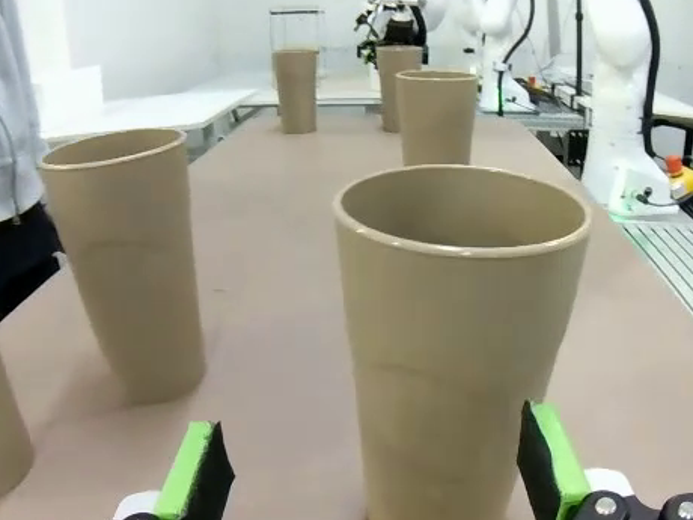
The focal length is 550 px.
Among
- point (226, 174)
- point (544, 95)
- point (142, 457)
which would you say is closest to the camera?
point (142, 457)

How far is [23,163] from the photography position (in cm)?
64.8

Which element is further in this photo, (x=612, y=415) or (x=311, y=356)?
(x=311, y=356)

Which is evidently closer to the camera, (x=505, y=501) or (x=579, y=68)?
(x=505, y=501)

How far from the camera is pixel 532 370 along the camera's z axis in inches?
6.73

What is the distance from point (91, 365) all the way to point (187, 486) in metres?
0.303

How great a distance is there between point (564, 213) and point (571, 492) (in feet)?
0.385

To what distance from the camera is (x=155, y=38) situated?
253.0 cm

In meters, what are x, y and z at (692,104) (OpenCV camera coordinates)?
(2.573, -1.145, 3.386)

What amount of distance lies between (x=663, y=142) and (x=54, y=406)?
403.0 cm

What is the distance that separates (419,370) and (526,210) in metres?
0.082

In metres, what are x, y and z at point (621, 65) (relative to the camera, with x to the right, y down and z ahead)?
(0.506, -0.354, 0.874)

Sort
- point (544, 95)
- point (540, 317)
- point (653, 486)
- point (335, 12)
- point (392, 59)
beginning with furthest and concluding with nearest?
1. point (335, 12)
2. point (544, 95)
3. point (392, 59)
4. point (653, 486)
5. point (540, 317)

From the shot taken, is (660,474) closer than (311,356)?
Yes

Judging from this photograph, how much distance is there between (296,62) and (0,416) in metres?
0.859

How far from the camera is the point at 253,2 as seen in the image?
3427 mm

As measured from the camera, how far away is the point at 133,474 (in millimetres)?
269

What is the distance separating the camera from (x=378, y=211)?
0.211 meters

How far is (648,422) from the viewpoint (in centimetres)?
29.3

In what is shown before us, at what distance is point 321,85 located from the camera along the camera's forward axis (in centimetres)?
242.2

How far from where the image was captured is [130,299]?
28.9 centimetres

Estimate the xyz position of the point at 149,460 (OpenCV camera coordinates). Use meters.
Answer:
(-0.110, 0.113, 0.280)

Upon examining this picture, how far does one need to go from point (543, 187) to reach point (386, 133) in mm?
851
